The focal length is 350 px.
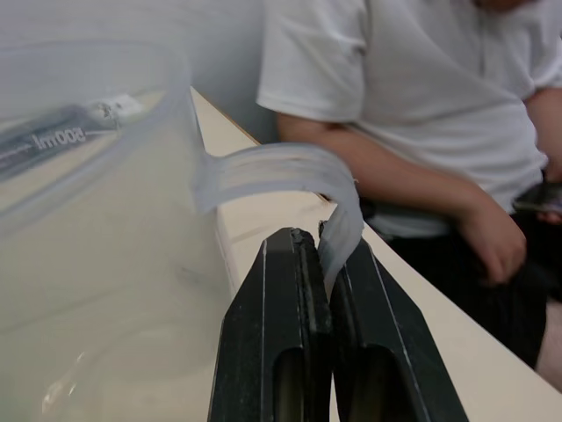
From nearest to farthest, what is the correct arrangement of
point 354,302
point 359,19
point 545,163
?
point 354,302, point 359,19, point 545,163

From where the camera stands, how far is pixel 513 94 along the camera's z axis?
20.39 inches

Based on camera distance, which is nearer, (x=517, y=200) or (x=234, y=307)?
(x=234, y=307)

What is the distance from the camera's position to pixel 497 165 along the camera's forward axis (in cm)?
53.8

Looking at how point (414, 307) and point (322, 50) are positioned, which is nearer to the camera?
point (414, 307)

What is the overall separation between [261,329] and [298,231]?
0.100 ft

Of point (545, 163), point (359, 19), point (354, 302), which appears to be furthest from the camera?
point (545, 163)

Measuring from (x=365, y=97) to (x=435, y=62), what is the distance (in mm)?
98

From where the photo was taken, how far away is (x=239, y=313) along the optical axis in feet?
0.20

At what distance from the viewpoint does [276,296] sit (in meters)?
0.06

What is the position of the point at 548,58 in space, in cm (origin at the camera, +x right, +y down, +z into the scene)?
(41.5, -23.3, 52.5)

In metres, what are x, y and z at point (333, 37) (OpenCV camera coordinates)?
(0.064, -0.210, 0.418)

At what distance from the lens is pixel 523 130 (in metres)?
0.55

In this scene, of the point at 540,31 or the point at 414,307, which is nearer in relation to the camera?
the point at 414,307

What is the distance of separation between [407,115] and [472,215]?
0.560 feet

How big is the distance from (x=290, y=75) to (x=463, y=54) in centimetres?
23.6

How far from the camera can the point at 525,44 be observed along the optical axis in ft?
1.59

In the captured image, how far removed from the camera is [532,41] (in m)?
0.49

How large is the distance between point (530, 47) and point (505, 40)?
5.9 centimetres

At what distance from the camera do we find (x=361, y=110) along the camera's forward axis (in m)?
0.50

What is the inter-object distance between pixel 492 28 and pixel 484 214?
250mm

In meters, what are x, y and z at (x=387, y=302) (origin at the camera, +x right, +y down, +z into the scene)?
(0.019, 0.017, 0.062)

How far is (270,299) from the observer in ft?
0.20
